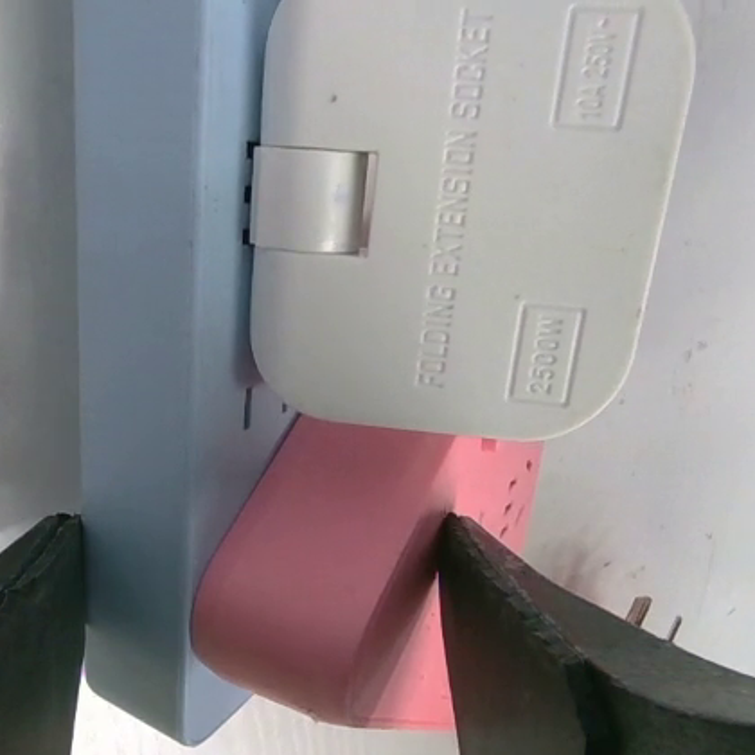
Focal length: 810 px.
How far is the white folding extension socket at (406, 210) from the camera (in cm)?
11.3
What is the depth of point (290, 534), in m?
0.137
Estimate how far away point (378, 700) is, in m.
0.133
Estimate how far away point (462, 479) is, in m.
0.147
